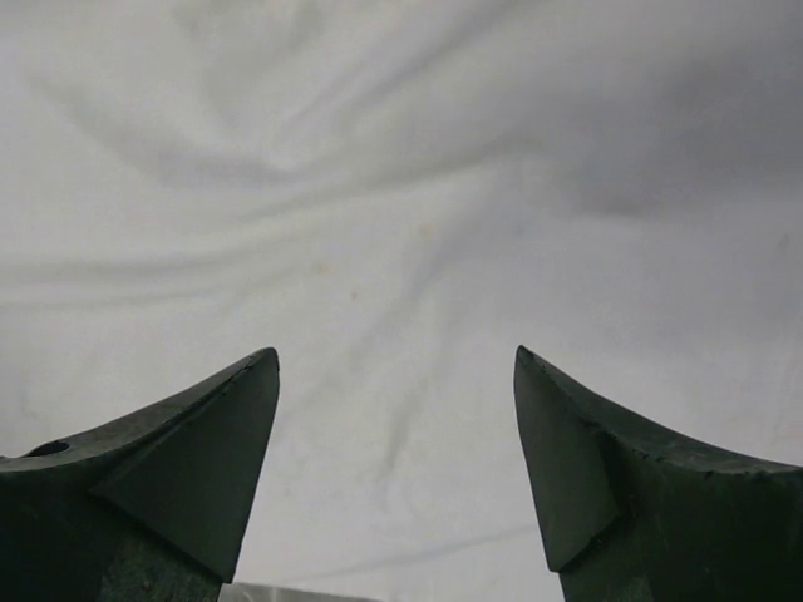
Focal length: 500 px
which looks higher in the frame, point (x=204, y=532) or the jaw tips the jaw tips
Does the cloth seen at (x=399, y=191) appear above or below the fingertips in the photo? above
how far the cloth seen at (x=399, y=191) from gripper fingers 8.0 cm
